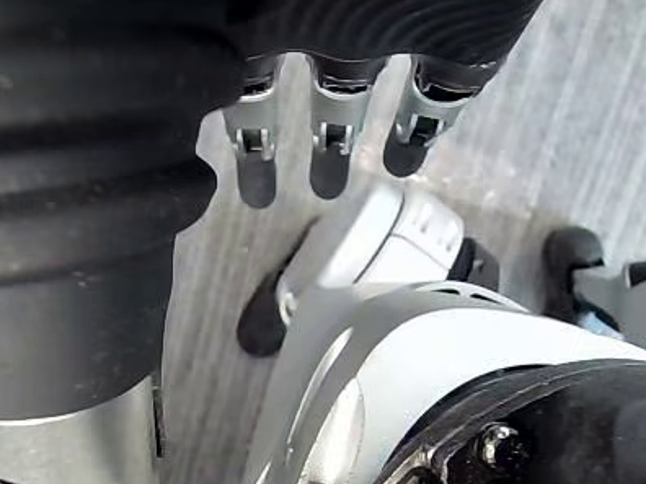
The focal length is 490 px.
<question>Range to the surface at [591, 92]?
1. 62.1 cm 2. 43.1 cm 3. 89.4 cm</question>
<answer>1</answer>
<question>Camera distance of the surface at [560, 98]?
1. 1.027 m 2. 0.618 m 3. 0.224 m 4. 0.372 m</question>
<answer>2</answer>
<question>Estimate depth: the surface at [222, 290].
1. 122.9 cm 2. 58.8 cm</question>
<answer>2</answer>
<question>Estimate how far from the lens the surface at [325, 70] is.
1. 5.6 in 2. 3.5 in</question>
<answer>1</answer>
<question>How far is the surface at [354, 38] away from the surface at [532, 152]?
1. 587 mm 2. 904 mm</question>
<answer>1</answer>
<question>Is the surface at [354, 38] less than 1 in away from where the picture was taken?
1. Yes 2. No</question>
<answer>2</answer>
